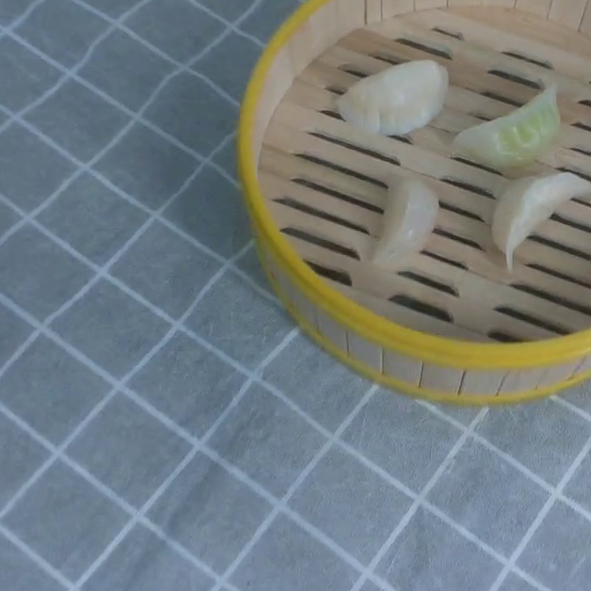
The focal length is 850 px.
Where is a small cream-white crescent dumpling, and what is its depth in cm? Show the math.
Pixel: (392, 101)
Opposite edges: (347, 121), (447, 79)
Size in pixels = sqrt((447 - 347)^2 + (121 - 79)^2) = 108 px
Actual size ≈ 5.3 cm
Depth = focal length * actual size / size in pixels = 850 * 5.3 / 108 = 41.7 cm
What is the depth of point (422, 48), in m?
0.44
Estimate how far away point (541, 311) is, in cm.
38.9
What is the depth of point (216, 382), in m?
0.40
